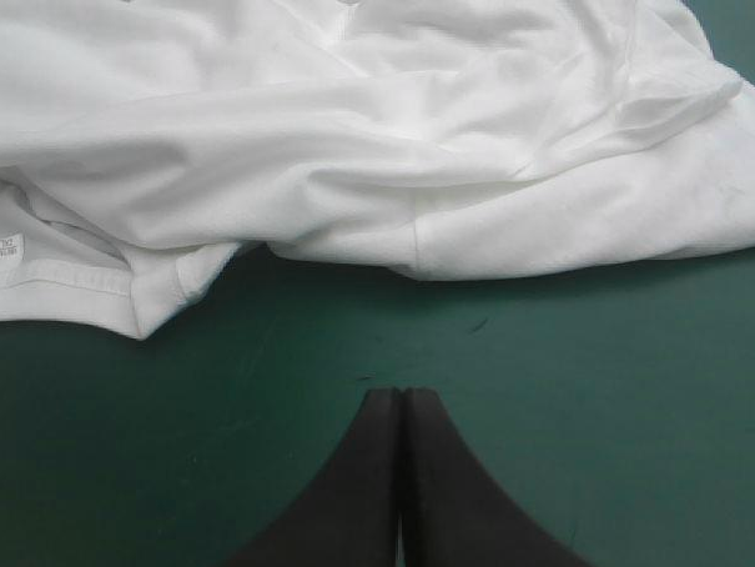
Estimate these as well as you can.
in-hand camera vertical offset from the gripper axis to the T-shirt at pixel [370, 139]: 39 mm up
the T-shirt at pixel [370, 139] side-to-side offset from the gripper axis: 11 mm to the left
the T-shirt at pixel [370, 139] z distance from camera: 224 mm
